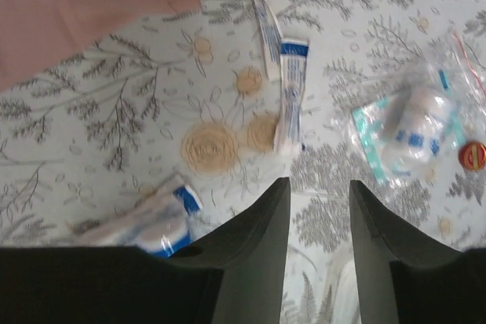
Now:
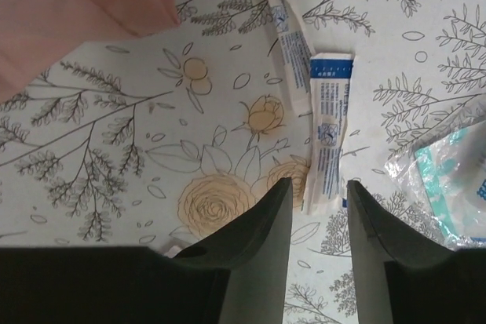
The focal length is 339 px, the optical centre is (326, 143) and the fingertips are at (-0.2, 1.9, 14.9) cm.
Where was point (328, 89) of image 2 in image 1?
[292, 64]
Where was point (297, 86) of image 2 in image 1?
[271, 61]
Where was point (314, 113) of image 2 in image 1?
[282, 79]
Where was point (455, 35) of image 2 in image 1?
[376, 35]
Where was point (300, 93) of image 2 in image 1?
[273, 65]
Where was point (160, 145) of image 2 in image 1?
[173, 98]
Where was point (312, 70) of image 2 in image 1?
[282, 50]
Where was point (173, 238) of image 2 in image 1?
[175, 171]
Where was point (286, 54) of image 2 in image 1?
[264, 38]
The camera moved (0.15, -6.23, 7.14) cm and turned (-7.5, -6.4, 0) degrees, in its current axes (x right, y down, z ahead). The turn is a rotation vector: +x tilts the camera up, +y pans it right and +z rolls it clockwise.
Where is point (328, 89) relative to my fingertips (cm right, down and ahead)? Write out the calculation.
Match in image 1: (292, 64)
Lens distortion: small
Without the rotation = (292, 64) rotated by (7.5, 6.4, 0) degrees = (329, 16)
Disparity in y = 16 - 89 = -73 px
Pixels from centre = 16 - 143 = -127 px
Depth = (focal length * move down - pixels from centre * move ahead) / disparity = (339 * (-6.23) - (-127) * 7.14) / (-73) = (-2111.97 - (-906.78)) / (-73) = -1205.19 / (-73) = 16.5 cm
Right of the camera = (x - centre x) * depth / focal length = (328 - 326) * 16.5 / 339 = 0.1 cm
Down from the camera = (y - centre y) * depth / focal length = (89 - 143) * 16.5 / 339 = -2.6 cm
From the fingertips = (right, down, depth) - fingertips = (0.1, -2.6, 16.5) - (-0.2, 1.9, 14.9) = (0.3, -4.5, 1.6) cm
Would the fingertips close on that exact spot? no
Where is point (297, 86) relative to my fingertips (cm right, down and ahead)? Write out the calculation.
Match in image 1: (271, 61)
Lens distortion: small
Without the rotation = (271, 61) rotated by (7.5, 6.4, 0) degrees = (308, 13)
Disparity in y = 13 - 86 = -73 px
Pixels from centre = 13 - 143 = -130 px
Depth = (focal length * move down - pixels from centre * move ahead) / disparity = (339 * (-6.23) - (-130) * 7.14) / (-73) = (-2111.97 - (-928.2)) / (-73) = -1183.77 / (-73) = 16.2 cm
Right of the camera = (x - centre x) * depth / focal length = (297 - 326) * 16.2 / 339 = -1.4 cm
Down from the camera = (y - centre y) * depth / focal length = (86 - 143) * 16.2 / 339 = -2.7 cm
From the fingertips = (right, down, depth) - fingertips = (-1.4, -2.7, 16.2) - (-0.2, 1.9, 14.9) = (-1.2, -4.6, 1.3) cm
Would the fingertips close on that exact spot? no
